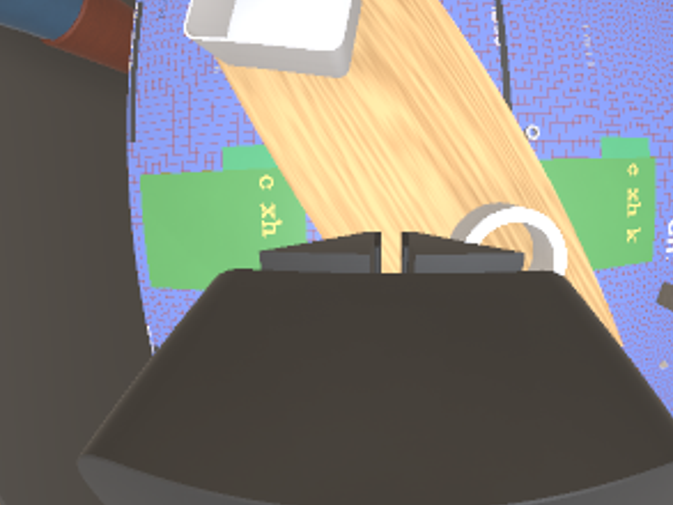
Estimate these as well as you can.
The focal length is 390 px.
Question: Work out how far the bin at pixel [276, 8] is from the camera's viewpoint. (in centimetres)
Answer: Roughly 30.8 cm.

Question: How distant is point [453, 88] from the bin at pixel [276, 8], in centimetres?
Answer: Roughly 18.2 cm.

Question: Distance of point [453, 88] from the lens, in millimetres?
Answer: Roughly 314 mm.

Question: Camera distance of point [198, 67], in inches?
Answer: Roughly 13.0 in.

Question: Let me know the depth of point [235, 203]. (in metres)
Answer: Roughly 0.354 m.

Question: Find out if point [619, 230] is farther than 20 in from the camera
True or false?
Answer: False.

